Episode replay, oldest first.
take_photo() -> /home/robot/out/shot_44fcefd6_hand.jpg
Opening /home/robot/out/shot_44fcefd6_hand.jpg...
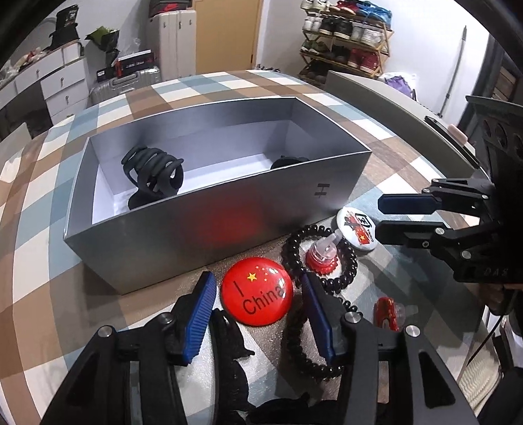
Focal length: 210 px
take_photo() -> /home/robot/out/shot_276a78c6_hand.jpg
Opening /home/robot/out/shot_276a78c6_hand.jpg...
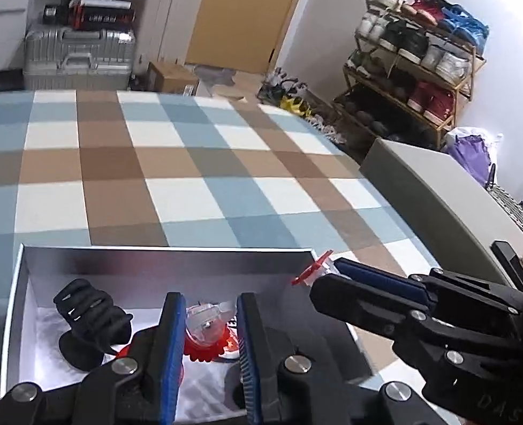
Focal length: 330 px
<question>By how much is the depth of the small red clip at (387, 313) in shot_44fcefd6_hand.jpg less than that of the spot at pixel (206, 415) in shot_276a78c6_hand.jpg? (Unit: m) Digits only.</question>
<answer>0.059</answer>
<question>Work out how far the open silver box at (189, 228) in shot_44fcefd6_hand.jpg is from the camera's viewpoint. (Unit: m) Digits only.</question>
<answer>0.097</answer>
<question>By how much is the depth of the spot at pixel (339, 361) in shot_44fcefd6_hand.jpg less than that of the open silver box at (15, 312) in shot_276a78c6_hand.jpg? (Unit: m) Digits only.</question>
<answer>0.056</answer>
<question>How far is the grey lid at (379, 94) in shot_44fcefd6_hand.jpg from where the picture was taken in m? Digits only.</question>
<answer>0.372</answer>
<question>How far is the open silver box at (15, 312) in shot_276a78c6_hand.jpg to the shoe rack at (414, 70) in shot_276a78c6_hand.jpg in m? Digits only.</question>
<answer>1.736</answer>
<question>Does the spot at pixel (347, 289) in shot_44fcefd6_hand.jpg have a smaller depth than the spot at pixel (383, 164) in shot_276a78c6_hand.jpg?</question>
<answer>yep</answer>
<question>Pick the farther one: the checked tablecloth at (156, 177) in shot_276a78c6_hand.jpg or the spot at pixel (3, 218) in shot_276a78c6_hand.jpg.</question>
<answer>checked tablecloth at (156, 177) in shot_276a78c6_hand.jpg</answer>
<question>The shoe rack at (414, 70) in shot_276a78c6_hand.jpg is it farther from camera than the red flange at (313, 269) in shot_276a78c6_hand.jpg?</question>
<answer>yep</answer>
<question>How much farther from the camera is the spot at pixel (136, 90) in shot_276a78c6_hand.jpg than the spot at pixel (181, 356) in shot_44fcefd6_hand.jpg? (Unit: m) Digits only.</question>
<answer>1.388</answer>
